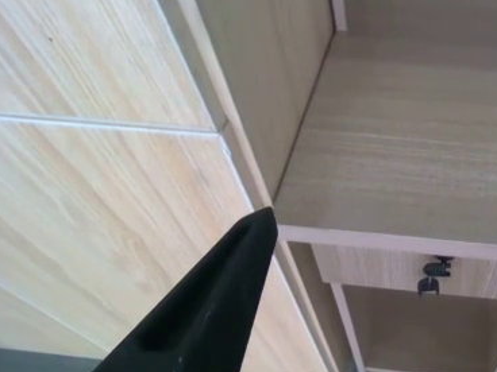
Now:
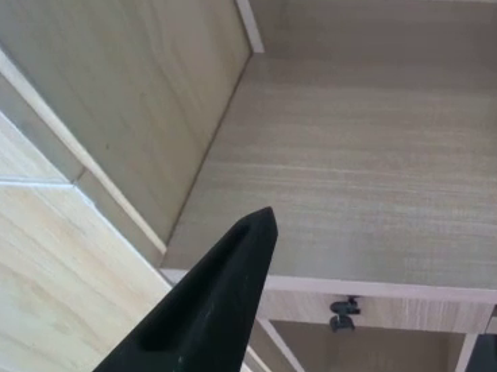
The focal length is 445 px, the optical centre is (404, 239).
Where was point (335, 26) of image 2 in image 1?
[412, 8]
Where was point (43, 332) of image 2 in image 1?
[125, 292]
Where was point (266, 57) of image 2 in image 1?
[349, 35]
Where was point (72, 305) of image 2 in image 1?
[165, 263]
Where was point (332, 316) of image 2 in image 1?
[422, 278]
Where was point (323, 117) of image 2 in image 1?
[410, 92]
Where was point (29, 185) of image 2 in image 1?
[177, 133]
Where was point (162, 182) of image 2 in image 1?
[274, 143]
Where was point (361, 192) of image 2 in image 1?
[453, 161]
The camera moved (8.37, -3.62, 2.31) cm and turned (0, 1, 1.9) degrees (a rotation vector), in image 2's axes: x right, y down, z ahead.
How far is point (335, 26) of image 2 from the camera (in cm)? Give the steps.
In image 1: (412, 8)
Lens distortion: small
With the camera's turn undone = (412, 8) rotated by (0, -1, -1.9) degrees = (397, 8)
Shift in x = 397 - 335 = 62 px
Pixels from centre = 397 - 404 = -7 px
Depth = (focal length * move right - pixels from centre * move ahead) / shift = (445 * 8.37 - (-7) * 2.31) / 62 = (3724.65 - (-16.17)) / 62 = 3740.82 / 62 = 60.3 cm
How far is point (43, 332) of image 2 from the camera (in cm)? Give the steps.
In image 1: (125, 292)
Lens distortion: small
With the camera's turn undone = (125, 292) rotated by (0, -1, -1.9) degrees = (116, 302)
Shift in x = 116 - 43 = 73 px
Pixels from centre = 116 - 404 = -288 px
Depth = (focal length * move right - pixels from centre * move ahead) / shift = (445 * 8.37 - (-288) * 2.31) / 73 = (3724.65 - (-665.28)) / 73 = 4389.93 / 73 = 60.1 cm
